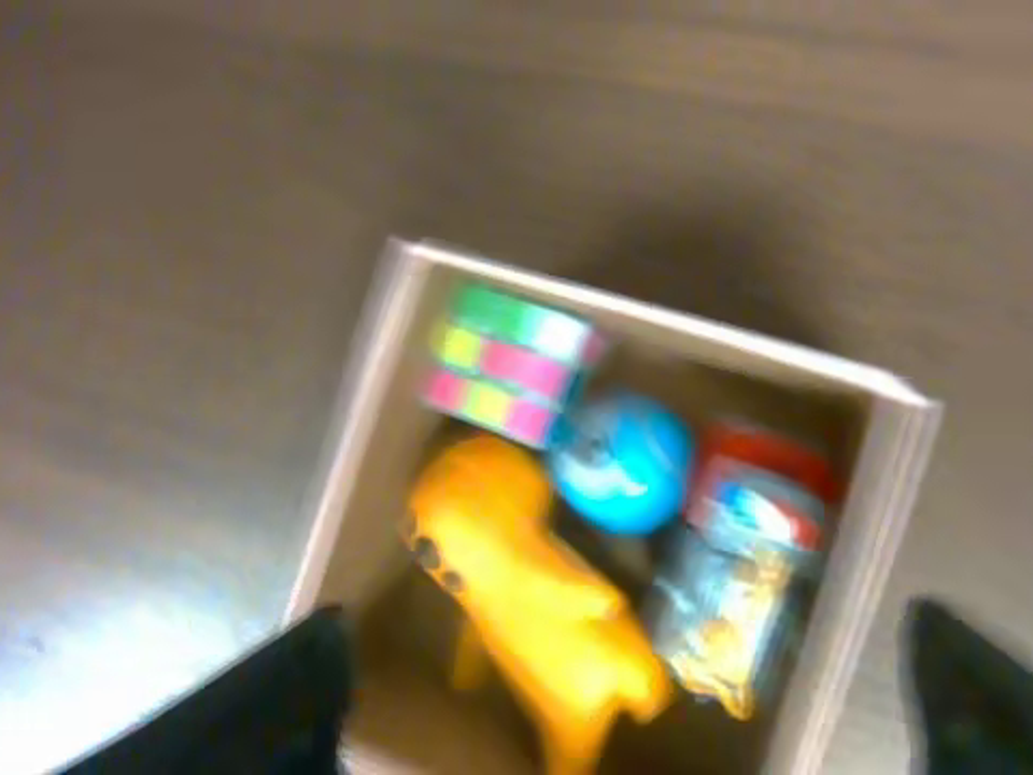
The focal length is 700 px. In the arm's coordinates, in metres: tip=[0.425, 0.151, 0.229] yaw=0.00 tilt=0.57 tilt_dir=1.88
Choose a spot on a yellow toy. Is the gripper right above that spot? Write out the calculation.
Yellow toy: at (554, 625)
Going straight down, the gripper lands at: (701, 529)
Offset right in the picture ≈ -0.059 m
Offset up in the picture ≈ -0.040 m
Picture right, in the arm's axes = (cos(yaw), sin(yaw)) = (cos(0.00), sin(0.00)) = (1.000, 0.000)
Picture up, in the arm's axes = (-sin(yaw), cos(yaw)) = (0.000, 1.000)
Move = offset right * picture right + offset up * picture up = -0.059 * (1.000, 0.000) + (-0.040) * (0.000, 1.000) = (-0.059, -0.040) m
New position = tip + move = (0.425, 0.151) + (-0.059, -0.040) = (0.366, 0.111) m
Distance to move = sqrt((-0.059)^2 + (-0.040)^2) = 0.071 m
Lined up (within 0.02 m)? 0.071 >= 0.02, so no
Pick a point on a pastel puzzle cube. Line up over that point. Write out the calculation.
Pastel puzzle cube: at (515, 347)
Going straight down, the gripper lands at: (701, 529)
Offset right in the picture ≈ -0.078 m
Offset up in the picture ≈ 0.072 m
Picture right, in the arm's axes = (cos(yaw), sin(yaw)) = (cos(0.00), sin(0.00)) = (1.000, 0.000)
Picture up, in the arm's axes = (-sin(yaw), cos(yaw)) = (0.000, 1.000)
Move = offset right * picture right + offset up * picture up = -0.078 * (1.000, 0.000) + 0.072 * (0.000, 1.000) = (-0.078, 0.072) m
New position = tip + move = (0.425, 0.151) + (-0.078, 0.072) = (0.347, 0.223) m
Distance to move = sqrt((-0.078)^2 + 0.072^2) = 0.106 m
Lined up before moving (within 0.02 m)? 0.106 >= 0.02, so no
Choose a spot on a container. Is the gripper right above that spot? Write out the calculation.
Container: at (425, 733)
Going straight down, the gripper lands at: (701, 529)
Offset right in the picture ≈ -0.113 m
Offset up in the picture ≈ -0.084 m
Picture right, in the arm's axes = (cos(yaw), sin(yaw)) = (cos(0.00), sin(0.00)) = (1.000, 0.000)
Picture up, in the arm's axes = (-sin(yaw), cos(yaw)) = (0.000, 1.000)
Move = offset right * picture right + offset up * picture up = -0.113 * (1.000, 0.000) + (-0.084) * (0.000, 1.000) = (-0.113, -0.084) m
New position = tip + move = (0.425, 0.151) + (-0.113, -0.084) = (0.312, 0.067) m
Distance to move = sqrt((-0.113)^2 + (-0.084)^2) = 0.141 m
Lined up (within 0.02 m)? 0.141 >= 0.02, so no
